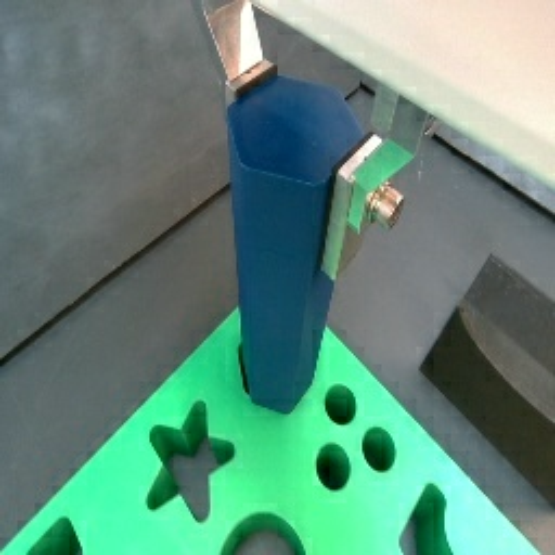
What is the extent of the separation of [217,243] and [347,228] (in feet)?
0.829

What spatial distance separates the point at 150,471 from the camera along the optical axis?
8.12 inches

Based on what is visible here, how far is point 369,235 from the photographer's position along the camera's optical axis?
36.4 cm

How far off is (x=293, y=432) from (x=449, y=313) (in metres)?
0.191

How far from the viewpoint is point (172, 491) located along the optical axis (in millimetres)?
228

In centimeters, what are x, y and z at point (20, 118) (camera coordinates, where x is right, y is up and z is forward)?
(-20.8, 10.1, 27.9)

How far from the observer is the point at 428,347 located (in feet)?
0.993

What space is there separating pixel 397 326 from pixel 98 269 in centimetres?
28.4

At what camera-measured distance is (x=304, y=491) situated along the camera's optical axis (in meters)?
0.203

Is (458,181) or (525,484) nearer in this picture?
(525,484)

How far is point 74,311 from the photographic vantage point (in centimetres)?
31.5

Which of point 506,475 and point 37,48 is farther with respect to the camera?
point 37,48

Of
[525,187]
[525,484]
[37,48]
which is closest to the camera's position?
[525,484]

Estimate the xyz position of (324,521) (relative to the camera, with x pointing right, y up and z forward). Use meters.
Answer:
(0.031, -0.105, 0.196)

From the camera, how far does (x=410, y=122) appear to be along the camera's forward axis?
0.098 meters

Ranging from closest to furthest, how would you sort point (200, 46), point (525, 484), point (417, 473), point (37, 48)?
1. point (417, 473)
2. point (525, 484)
3. point (37, 48)
4. point (200, 46)

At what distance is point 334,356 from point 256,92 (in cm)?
15.6

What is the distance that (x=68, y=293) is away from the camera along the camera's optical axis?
308 mm

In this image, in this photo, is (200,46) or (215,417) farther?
(200,46)

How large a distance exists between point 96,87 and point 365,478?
329 millimetres

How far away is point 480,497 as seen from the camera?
202 millimetres

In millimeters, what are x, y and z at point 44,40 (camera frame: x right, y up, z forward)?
(-192, 153, 285)

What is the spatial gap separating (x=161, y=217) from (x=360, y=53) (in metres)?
0.307
